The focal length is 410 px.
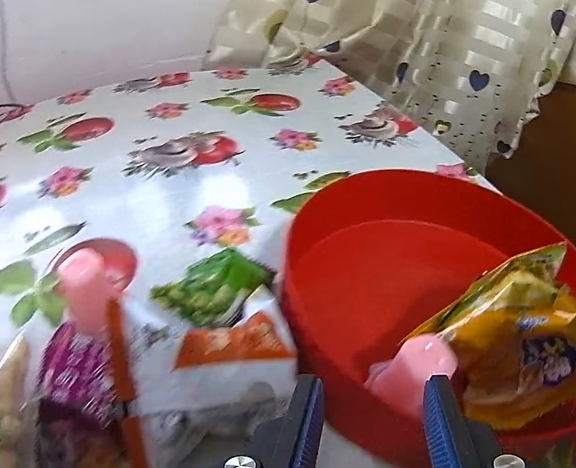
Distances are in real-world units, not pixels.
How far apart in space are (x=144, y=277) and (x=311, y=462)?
209mm

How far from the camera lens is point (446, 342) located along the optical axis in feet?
0.617

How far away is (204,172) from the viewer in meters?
0.374

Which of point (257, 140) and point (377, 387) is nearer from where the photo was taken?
point (377, 387)

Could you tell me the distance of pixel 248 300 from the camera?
0.196m

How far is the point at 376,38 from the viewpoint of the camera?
570 mm

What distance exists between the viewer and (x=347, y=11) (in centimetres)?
66.4

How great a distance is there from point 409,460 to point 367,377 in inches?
2.16

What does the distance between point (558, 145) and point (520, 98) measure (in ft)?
0.561

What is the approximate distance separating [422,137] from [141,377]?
0.405m

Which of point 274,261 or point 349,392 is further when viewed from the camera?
point 274,261

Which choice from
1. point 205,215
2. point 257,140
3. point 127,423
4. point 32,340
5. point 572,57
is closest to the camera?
point 127,423

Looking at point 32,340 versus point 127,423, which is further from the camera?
point 32,340

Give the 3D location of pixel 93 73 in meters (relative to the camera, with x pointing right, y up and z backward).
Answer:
(-0.325, 0.265, -0.582)

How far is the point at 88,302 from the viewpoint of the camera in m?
0.213

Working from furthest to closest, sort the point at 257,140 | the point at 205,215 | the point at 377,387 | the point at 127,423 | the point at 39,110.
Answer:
the point at 39,110 → the point at 257,140 → the point at 205,215 → the point at 377,387 → the point at 127,423

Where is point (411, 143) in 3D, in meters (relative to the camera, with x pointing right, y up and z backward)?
(0.140, 0.108, -0.456)

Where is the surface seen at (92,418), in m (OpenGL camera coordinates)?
(-0.092, -0.078, -0.157)

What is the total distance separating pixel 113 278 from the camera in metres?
0.263

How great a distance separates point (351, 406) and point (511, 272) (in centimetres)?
10.8

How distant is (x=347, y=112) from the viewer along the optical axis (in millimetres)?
521

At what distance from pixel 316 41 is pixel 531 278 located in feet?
2.080

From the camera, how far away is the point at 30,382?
16.3 centimetres
